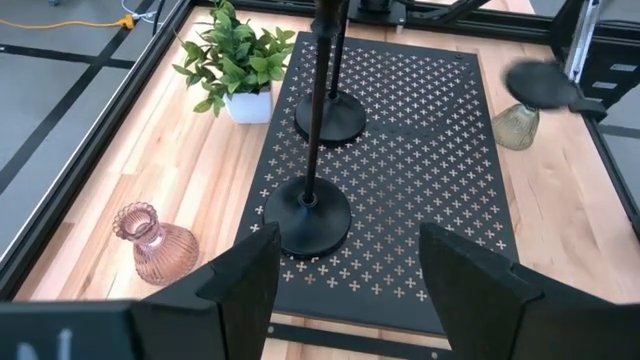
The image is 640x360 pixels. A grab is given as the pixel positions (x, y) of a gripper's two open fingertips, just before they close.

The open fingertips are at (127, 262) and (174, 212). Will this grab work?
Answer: Yes

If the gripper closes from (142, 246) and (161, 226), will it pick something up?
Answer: No

